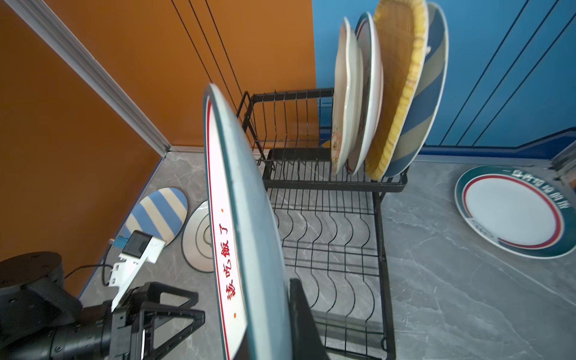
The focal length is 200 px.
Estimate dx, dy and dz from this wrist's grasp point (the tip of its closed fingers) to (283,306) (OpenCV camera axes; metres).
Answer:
(0.000, -0.008, -0.025)

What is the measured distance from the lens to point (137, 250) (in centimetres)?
28.1

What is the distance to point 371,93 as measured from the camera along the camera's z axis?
200 millimetres

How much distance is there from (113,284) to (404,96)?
40.6 centimetres

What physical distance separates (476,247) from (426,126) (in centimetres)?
39.2

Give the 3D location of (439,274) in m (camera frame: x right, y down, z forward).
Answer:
(0.324, 0.188, 0.412)

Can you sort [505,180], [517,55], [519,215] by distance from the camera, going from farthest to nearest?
1. [505,180]
2. [519,215]
3. [517,55]

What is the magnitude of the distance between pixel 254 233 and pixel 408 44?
217mm

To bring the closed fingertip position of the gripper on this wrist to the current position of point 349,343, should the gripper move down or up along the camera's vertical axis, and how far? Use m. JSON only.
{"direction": "down", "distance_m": 0.245}

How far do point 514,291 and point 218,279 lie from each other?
0.544m

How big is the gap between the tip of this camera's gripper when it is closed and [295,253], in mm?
410

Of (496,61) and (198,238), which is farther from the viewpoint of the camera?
(198,238)

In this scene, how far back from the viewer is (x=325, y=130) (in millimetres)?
596

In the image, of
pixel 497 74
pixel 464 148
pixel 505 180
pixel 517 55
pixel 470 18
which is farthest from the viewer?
pixel 464 148

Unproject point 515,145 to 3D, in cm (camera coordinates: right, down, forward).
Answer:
(59.0, -7.0, 50.8)

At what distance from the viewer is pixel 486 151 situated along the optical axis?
53.4 centimetres

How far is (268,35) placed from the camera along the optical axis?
1.371 ft

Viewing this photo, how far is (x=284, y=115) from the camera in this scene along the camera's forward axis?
57.5 centimetres

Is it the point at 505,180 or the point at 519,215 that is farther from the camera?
the point at 505,180

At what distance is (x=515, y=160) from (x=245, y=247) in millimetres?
759

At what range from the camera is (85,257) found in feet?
1.893

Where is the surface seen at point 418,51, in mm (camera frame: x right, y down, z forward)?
(117, -98, 171)

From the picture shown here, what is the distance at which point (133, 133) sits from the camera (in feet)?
2.306

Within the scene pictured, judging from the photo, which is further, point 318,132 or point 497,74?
point 318,132

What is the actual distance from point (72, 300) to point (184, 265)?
29.5 cm

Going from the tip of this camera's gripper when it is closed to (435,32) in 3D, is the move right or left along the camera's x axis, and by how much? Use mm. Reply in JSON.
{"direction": "right", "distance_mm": 149}

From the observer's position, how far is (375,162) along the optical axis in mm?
253
